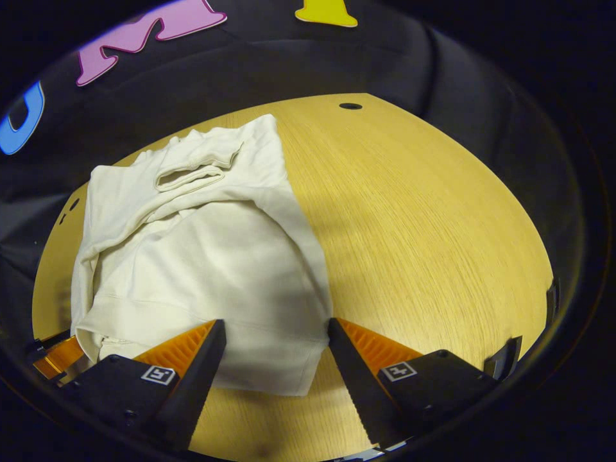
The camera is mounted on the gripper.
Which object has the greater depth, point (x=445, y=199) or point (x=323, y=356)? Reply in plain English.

Of point (x=445, y=199) and point (x=323, y=356), the one farther from the camera is point (x=445, y=199).

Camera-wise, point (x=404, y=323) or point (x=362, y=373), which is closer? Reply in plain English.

Looking at point (x=404, y=323) and point (x=362, y=373), the camera sits closer to point (x=362, y=373).

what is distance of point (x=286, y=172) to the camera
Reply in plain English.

Seen from the camera, point (x=286, y=172) lies at a depth of 9.8 inches.

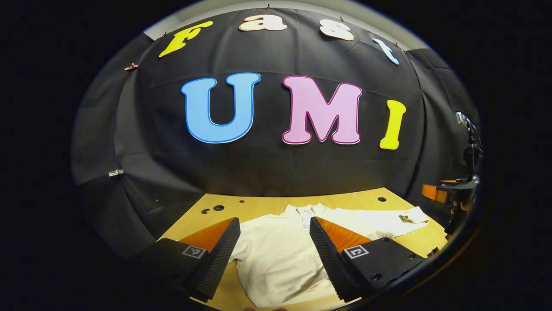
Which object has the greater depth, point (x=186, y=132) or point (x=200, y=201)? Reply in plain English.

Of point (x=186, y=132) and point (x=200, y=201), the one farther from the camera is point (x=200, y=201).

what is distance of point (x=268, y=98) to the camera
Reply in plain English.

Seen from the camera, point (x=268, y=98) lies at a depth of 18.3 inches.

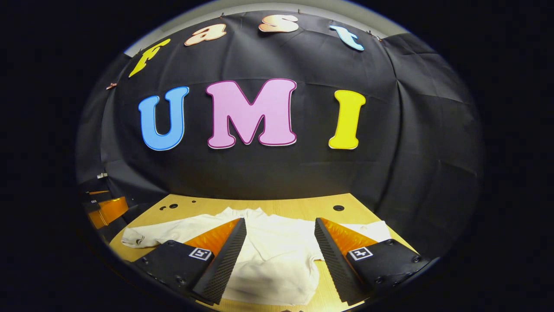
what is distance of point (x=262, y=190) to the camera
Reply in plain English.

Seen from the camera, point (x=262, y=190) lies at a depth of 25.5 inches.

